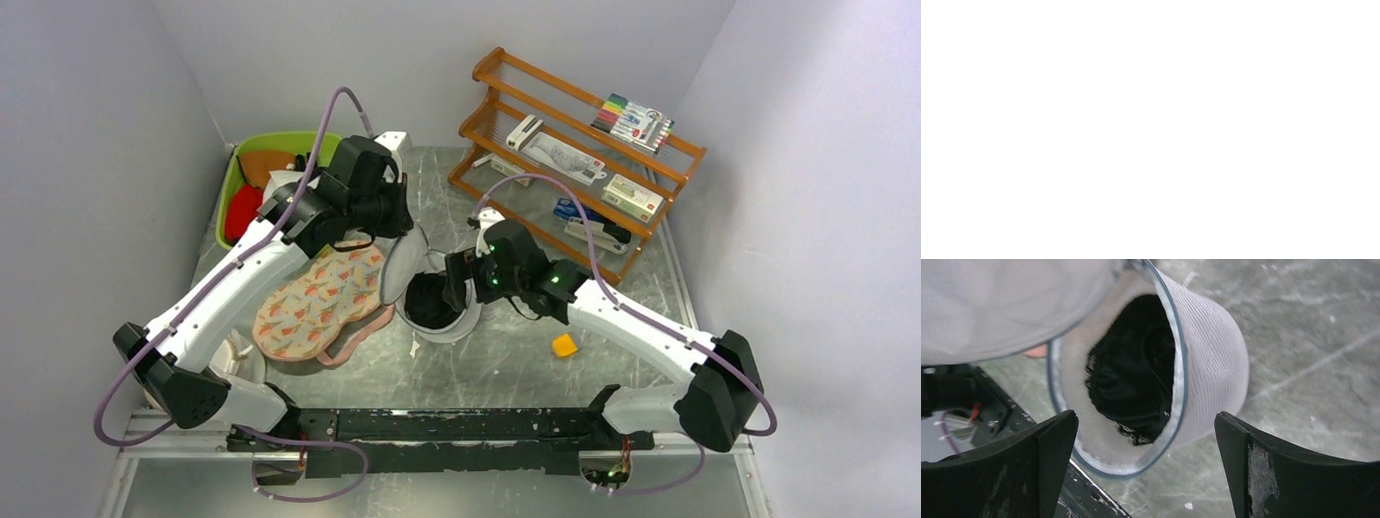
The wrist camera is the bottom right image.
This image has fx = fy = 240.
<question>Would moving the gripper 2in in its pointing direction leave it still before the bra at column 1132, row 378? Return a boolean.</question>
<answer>True</answer>
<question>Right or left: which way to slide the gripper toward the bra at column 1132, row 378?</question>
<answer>left</answer>
